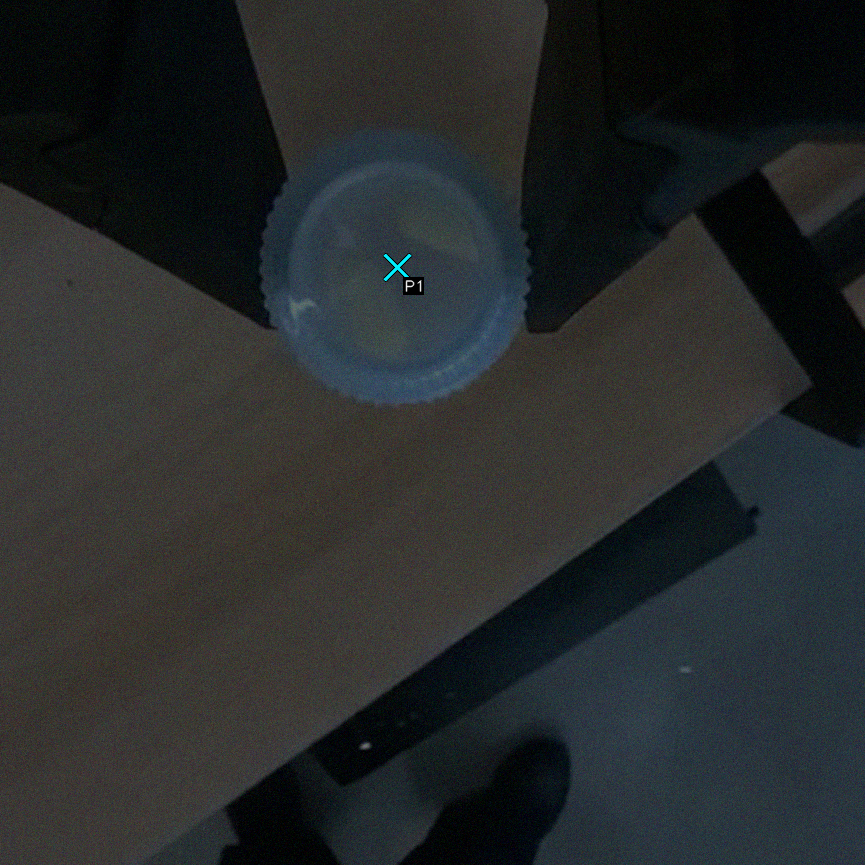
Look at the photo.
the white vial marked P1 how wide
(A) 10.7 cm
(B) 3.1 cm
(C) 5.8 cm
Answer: B
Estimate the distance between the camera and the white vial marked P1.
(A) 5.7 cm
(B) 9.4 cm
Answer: B
